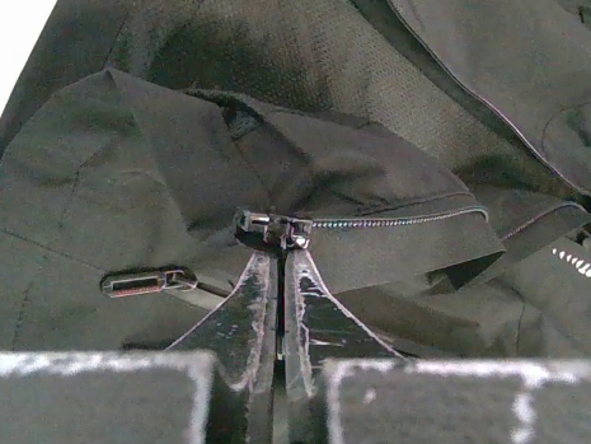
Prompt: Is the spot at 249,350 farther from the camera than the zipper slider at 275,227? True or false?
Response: false

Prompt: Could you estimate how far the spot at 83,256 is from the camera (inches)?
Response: 8.5 in

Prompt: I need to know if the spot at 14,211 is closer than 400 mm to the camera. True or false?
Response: true

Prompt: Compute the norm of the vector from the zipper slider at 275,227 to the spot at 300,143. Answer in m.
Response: 0.045 m

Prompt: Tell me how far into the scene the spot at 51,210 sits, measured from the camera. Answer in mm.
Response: 207 mm

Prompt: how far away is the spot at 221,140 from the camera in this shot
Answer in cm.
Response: 17.3 cm

